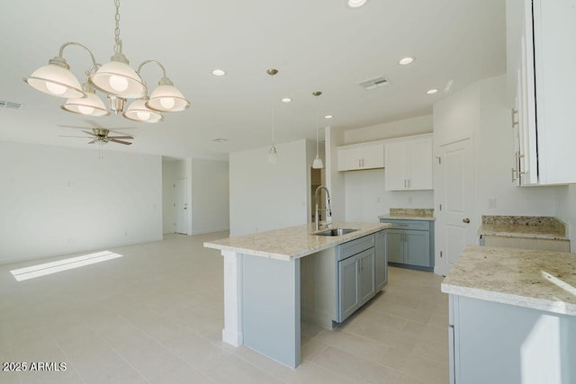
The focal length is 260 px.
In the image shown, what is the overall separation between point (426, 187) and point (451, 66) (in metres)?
2.14

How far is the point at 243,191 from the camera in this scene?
793 centimetres

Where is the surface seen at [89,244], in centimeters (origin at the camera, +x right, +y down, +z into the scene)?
(-520, 137, 672)

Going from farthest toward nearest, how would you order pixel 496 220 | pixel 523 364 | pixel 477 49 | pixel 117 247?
pixel 117 247
pixel 496 220
pixel 477 49
pixel 523 364

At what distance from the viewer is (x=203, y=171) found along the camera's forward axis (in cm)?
923

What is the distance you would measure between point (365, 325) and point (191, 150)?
22.2ft

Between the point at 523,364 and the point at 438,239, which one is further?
the point at 438,239

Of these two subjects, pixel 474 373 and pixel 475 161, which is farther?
pixel 475 161

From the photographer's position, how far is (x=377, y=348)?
7.41 feet

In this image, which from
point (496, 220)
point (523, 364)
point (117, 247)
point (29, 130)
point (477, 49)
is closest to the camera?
point (523, 364)

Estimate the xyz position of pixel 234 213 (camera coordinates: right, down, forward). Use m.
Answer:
(-1.71, 0.69, 8.18)

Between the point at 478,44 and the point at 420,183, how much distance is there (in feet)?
8.08

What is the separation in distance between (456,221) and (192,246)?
6032 millimetres

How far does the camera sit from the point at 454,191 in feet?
12.5

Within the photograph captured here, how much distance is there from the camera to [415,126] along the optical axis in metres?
4.94

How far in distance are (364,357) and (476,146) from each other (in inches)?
120

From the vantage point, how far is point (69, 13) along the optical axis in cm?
192

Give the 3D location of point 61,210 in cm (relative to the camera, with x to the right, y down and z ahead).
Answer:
(-556, 46, 630)

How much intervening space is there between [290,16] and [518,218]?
3519mm

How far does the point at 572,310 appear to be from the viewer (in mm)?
960

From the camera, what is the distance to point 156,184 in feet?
26.4

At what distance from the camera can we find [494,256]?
1.71 metres

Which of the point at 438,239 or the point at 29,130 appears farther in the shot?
the point at 29,130
